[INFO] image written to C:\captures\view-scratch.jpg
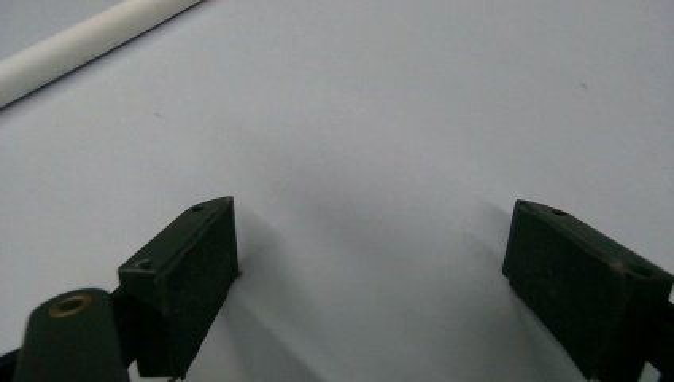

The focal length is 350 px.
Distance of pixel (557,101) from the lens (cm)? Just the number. 13.5
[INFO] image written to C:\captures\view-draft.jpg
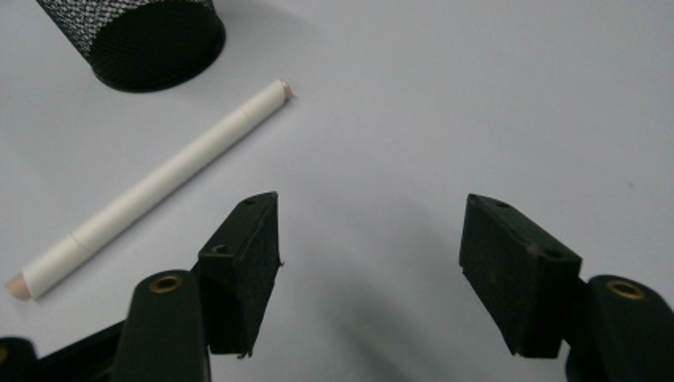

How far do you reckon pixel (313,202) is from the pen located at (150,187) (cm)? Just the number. 7.5
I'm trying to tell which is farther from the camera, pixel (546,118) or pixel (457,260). pixel (546,118)
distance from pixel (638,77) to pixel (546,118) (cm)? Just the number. 6.5
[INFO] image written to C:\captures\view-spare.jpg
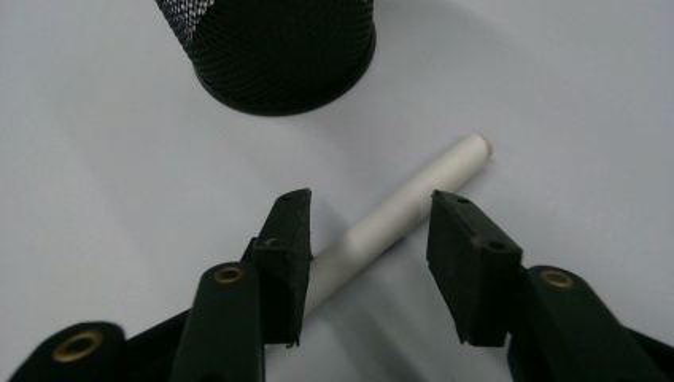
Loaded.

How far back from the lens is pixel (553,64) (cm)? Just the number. 14.5
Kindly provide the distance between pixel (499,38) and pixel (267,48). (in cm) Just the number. 10.3
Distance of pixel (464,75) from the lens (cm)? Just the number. 14.5
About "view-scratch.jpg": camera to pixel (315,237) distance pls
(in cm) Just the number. 10.8
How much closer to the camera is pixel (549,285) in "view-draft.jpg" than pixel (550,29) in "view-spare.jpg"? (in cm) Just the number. 8.6
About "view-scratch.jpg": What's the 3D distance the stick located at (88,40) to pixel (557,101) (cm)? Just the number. 18.9
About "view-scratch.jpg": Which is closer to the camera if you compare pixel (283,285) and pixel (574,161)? pixel (283,285)
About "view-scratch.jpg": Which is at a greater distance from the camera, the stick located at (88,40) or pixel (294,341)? stick located at (88,40)
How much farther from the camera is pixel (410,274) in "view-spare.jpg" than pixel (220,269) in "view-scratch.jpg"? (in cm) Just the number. 3.5
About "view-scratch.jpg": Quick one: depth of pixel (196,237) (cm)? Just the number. 6.9
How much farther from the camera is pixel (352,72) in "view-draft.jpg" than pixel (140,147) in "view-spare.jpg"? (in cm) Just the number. 6.0
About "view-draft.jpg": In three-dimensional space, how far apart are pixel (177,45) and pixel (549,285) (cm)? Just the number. 21.9
